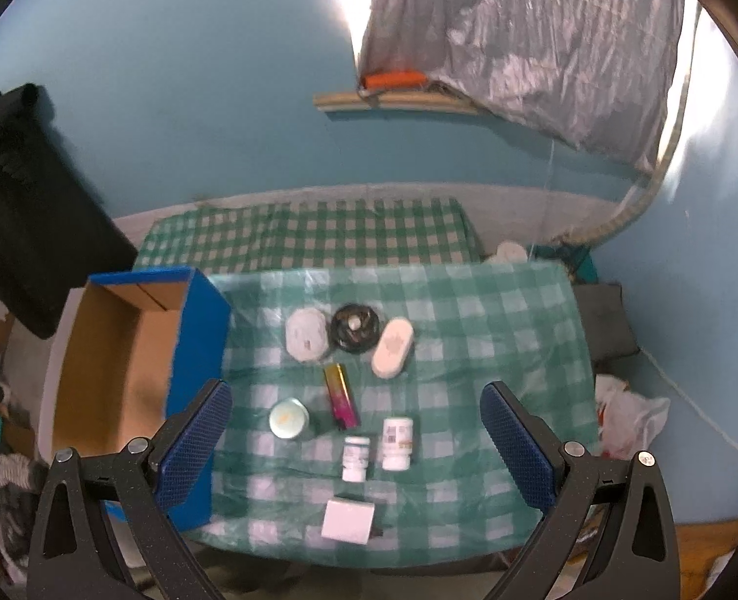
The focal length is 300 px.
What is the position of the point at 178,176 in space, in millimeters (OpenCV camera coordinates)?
(-632, -414, 804)

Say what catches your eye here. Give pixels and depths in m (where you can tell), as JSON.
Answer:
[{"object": "black round disc", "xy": [355, 322], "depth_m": 0.355}, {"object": "gold-pink lighter", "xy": [340, 397], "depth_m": 0.330}, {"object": "dark cushion", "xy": [607, 319], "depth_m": 0.817}, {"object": "white oval case", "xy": [392, 348], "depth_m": 0.339}, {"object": "white plastic bag", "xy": [629, 417]}, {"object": "teal-lidded jar", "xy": [288, 419], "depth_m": 0.270}]

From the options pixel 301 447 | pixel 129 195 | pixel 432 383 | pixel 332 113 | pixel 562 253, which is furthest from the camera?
pixel 562 253

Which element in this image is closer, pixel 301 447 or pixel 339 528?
pixel 339 528

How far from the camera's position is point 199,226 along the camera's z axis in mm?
925

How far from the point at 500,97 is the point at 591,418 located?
702 mm

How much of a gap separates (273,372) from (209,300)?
119 millimetres

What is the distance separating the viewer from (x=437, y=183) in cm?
87.4

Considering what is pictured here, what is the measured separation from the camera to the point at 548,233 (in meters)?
1.052

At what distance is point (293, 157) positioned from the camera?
2.592 feet

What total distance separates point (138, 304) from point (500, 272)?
1.834ft

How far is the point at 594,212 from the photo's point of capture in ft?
2.978

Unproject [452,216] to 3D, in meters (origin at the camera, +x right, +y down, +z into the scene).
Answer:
(0.257, -0.256, 0.877)

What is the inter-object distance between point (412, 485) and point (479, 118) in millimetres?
814

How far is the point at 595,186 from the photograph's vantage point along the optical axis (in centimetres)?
79.7

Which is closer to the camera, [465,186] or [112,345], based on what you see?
[112,345]

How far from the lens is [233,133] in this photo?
2.273ft

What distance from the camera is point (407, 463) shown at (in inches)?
11.05
